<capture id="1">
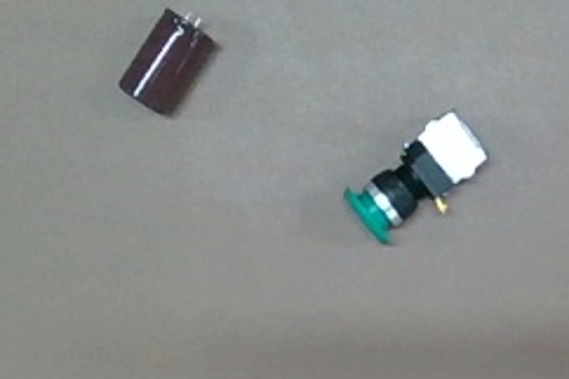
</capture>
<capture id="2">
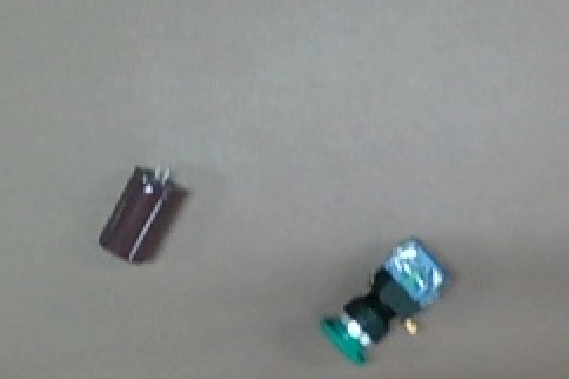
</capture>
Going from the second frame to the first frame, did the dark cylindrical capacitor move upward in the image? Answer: Yes
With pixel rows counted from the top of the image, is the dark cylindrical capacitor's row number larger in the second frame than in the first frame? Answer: Yes
